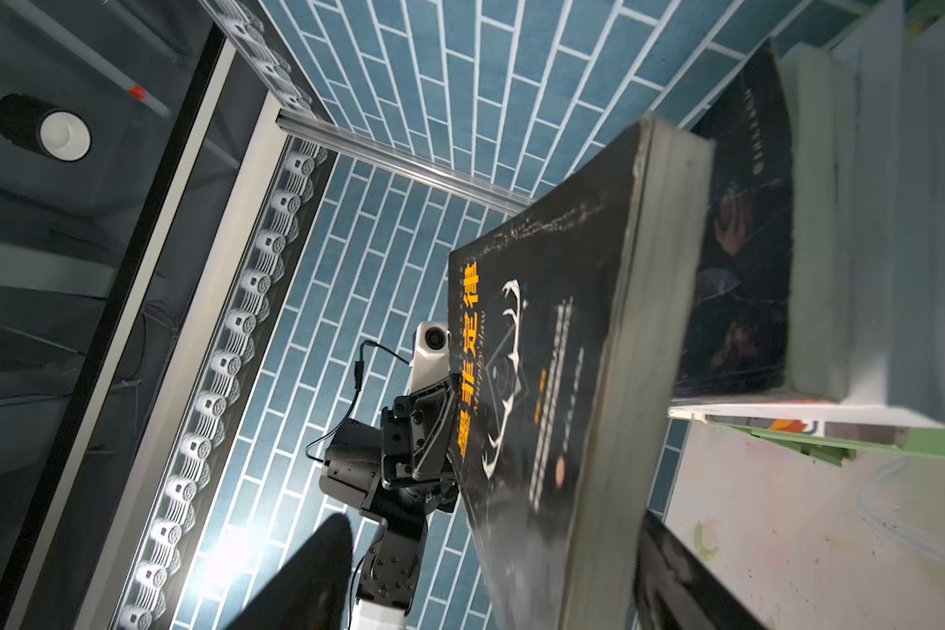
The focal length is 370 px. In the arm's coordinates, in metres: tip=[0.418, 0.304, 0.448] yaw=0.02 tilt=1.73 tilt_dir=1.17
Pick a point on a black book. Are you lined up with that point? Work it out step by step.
Black book: at (556, 408)
Spot straight below the gripper: (538, 553)
Offset right in the picture ≈ 0.034 m
Offset up in the picture ≈ 0.000 m
Picture right, in the arm's axes = (cos(yaw), sin(yaw)) = (cos(0.02), sin(0.02)) = (1.000, 0.020)
Picture up, in the arm's axes = (-sin(yaw), cos(yaw)) = (-0.020, 1.000)
Move = offset right × picture right + offset up × picture up = 0.034 × (1.000, 0.020) + 0.000 × (-0.020, 1.000) = (0.034, 0.001) m
New position = tip + move = (0.418, 0.304) + (0.034, 0.001) = (0.452, 0.305) m
Length of the move = √(0.034² + 0.001²) = 0.034 m
Lined up (within 0.02 m)? 0.034 ≥ 0.02, so no
